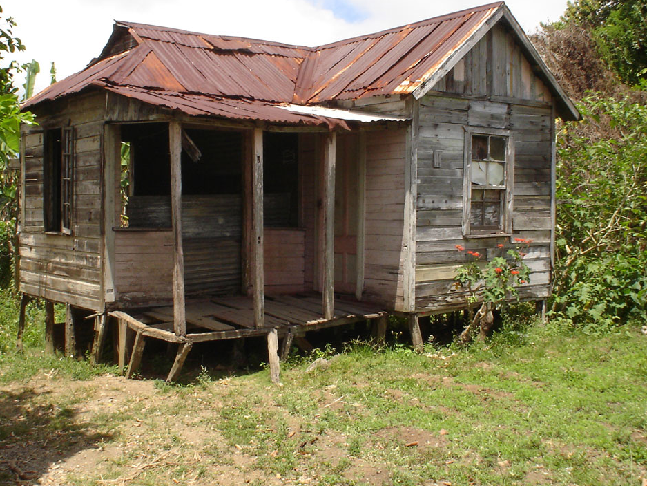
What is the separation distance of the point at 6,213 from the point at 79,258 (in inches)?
256

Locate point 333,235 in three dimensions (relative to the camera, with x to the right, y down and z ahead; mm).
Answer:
(142, -109, 9573)

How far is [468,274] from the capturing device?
995 centimetres

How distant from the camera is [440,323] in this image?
11266 mm

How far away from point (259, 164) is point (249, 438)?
10.6 feet

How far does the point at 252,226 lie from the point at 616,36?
44.8 ft

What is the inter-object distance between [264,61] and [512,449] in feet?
25.3

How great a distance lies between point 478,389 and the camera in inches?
315

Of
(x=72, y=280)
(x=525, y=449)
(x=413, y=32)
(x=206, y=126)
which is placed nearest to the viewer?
(x=525, y=449)

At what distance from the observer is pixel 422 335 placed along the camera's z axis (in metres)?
10.8

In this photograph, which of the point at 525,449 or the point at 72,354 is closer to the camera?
the point at 525,449

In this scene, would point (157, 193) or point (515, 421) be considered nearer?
point (515, 421)

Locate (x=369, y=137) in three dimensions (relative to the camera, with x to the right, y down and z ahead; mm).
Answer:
(662, -1520, 9775)

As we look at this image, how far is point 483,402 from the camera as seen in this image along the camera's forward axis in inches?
295

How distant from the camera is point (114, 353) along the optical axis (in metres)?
9.45

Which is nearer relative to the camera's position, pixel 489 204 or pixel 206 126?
pixel 206 126

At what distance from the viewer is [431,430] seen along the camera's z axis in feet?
22.0

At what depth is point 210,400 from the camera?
7.58 m

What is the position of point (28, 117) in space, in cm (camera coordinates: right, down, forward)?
(-234, -99, 526)

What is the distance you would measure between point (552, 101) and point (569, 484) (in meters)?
7.11

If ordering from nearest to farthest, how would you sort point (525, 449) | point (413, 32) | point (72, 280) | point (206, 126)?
point (525, 449), point (206, 126), point (72, 280), point (413, 32)

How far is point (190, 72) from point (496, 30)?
458 cm

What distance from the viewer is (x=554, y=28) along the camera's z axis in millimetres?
19940
